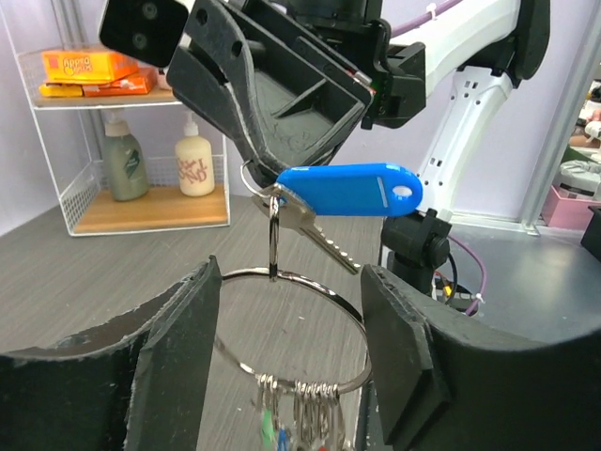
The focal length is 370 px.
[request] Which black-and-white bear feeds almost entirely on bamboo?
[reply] The giant panda feeds almost entirely on bamboo.
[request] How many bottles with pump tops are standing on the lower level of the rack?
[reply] There are two pump-top bottles on the lower level.
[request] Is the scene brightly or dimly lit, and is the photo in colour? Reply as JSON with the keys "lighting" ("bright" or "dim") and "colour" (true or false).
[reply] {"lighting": "bright", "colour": true}
[request] Is the distance from the camera to the blue tag @ (352, 191) greater than the distance to point (358, 230)? True or false?
[reply] false
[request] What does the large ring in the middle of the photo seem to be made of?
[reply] It seems to be made of shiny metal.
